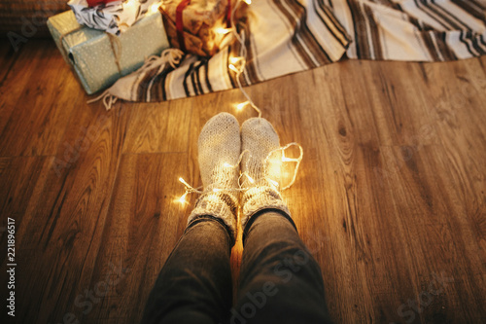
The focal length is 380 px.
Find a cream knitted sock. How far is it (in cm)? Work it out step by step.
Pixel: (219, 170)
Edge pixels: (221, 113), (233, 241)
Apparent size = sqrt((233 - 221)^2 + (241 - 113)^2) = 129 px
True size: about 30.2 cm
Depth = focal length * true size / apparent size = 380 * 30.2 / 129 = 89.0 cm
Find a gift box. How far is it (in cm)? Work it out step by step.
Pixel: (106, 49)
Edge pixels: (60, 50), (168, 46)
Apparent size = sqrt((168 - 60)^2 + (50 - 46)^2) = 108 px
True size: about 28.8 cm
Depth = focal length * true size / apparent size = 380 * 28.8 / 108 = 101.3 cm
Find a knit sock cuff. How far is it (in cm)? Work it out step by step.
Pixel: (218, 209)
Edge pixels: (195, 202), (235, 215)
Apparent size = sqrt((235 - 195)^2 + (215 - 202)^2) = 42 px
True size: about 8.5 cm
Depth = focal length * true size / apparent size = 380 * 8.5 / 42 = 76.9 cm
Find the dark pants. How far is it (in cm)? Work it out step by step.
Pixel: (260, 276)
Edge pixels: (156, 282), (319, 270)
Apparent size = sqrt((319 - 156)^2 + (282 - 270)^2) = 163 px
True size: about 26.9 cm
Depth = focal length * true size / apparent size = 380 * 26.9 / 163 = 62.7 cm
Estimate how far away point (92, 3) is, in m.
0.939
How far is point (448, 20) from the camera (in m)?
1.142
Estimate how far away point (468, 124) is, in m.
0.991
